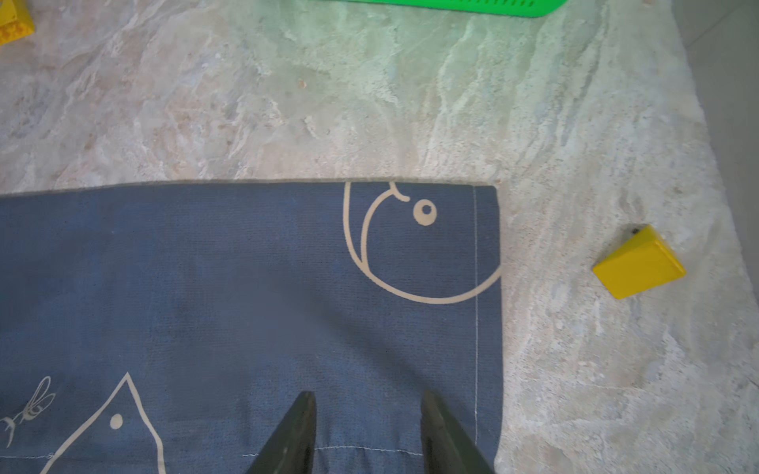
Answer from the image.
**Question:** If the pillowcase is the target, is a rightward correction in the camera view the wrong move?
**Answer:** yes

**Question:** To pan the camera from the yellow block at x=639, y=262 toward the pillowcase, which way should it not turn, right or left?
**Answer:** right

